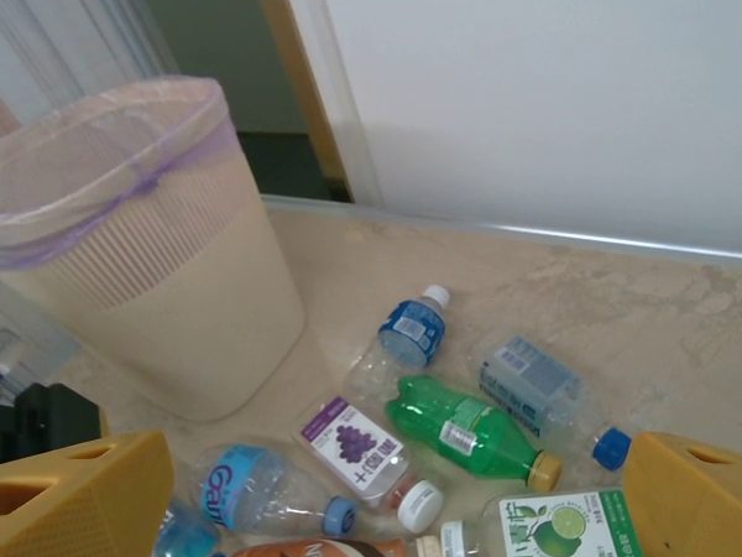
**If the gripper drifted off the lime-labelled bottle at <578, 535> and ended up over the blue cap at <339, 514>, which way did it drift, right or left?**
left

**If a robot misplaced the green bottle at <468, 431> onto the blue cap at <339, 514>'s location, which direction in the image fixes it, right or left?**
right

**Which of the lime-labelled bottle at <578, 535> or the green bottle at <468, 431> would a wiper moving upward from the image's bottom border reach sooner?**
the lime-labelled bottle

